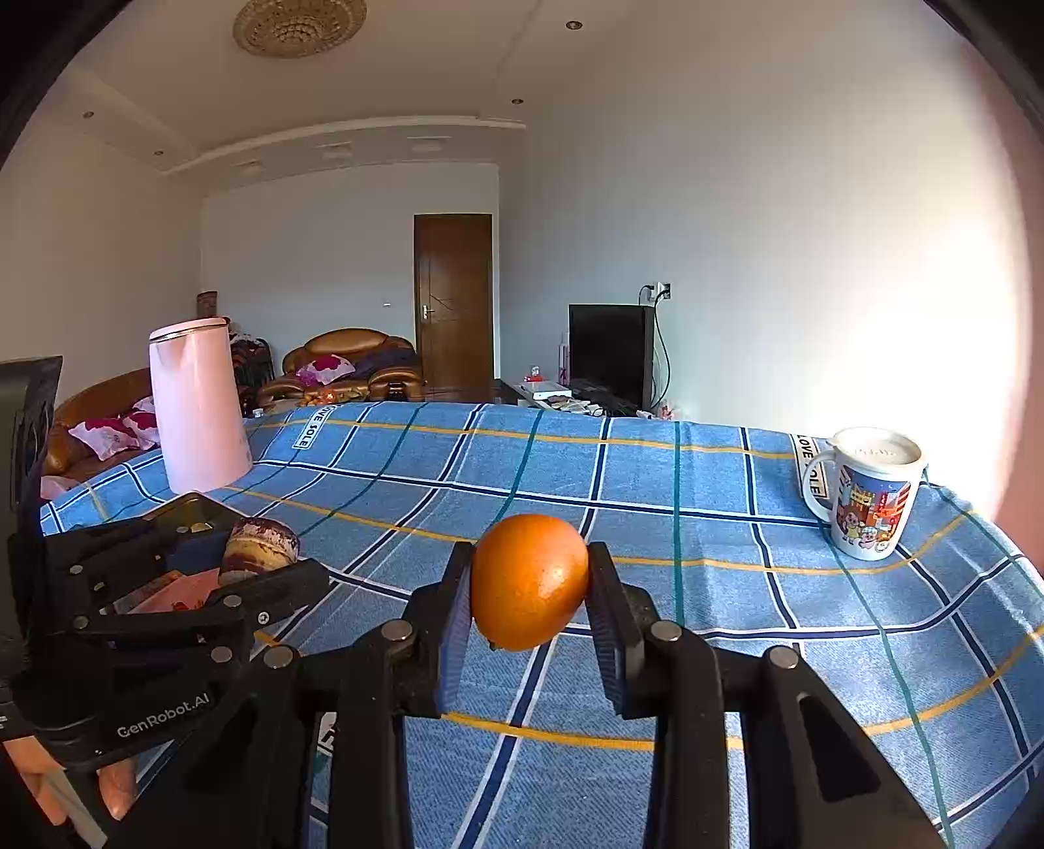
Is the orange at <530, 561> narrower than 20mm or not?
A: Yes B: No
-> B
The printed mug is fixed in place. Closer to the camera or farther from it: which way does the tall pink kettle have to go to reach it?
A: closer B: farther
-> A
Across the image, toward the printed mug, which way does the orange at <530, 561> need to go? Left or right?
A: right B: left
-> A
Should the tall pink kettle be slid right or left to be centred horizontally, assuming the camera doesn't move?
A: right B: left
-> A
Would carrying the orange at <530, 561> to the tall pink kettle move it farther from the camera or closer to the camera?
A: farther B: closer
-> A
